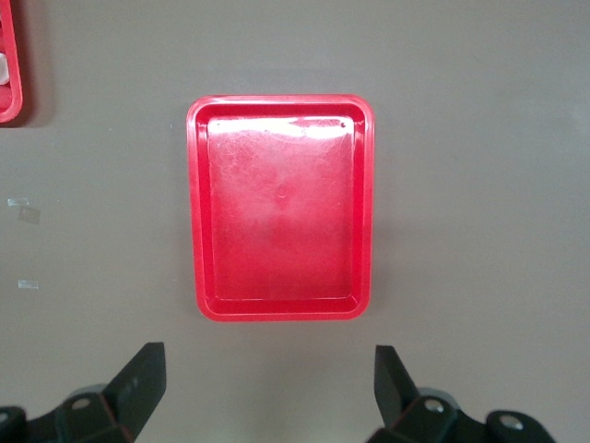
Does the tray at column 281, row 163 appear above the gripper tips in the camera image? Yes.
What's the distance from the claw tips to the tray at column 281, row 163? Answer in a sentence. The Euclidean distance from the gripper fingertips to the tray at column 281, row 163 is 402 mm.
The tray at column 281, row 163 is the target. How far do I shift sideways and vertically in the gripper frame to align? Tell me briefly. You'd move 9 mm to the left and 104 mm up.
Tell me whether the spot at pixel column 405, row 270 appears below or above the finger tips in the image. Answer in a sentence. In the image, the spot at pixel column 405, row 270 is above the finger tips.
